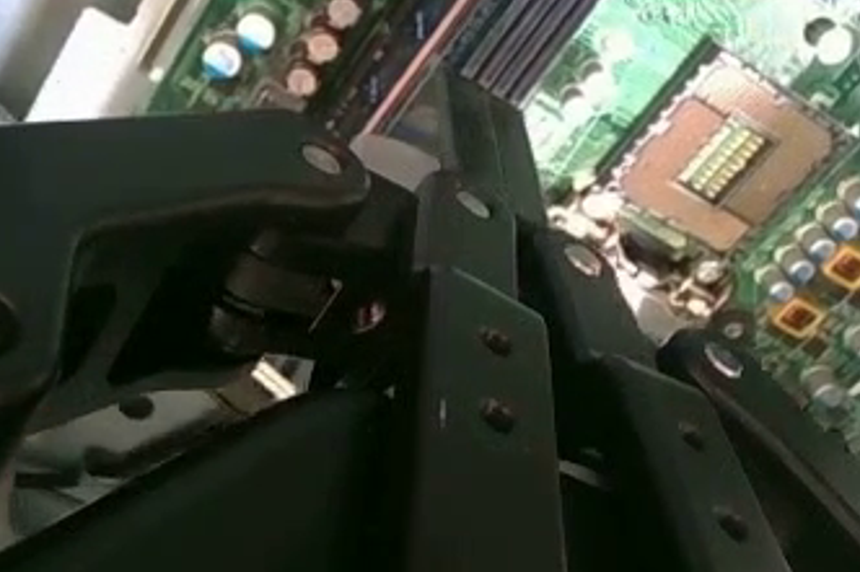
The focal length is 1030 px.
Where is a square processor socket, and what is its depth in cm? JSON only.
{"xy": [731, 148], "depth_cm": 23.6}
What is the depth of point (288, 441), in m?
0.080
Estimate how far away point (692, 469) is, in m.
0.086
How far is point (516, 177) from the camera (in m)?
0.141
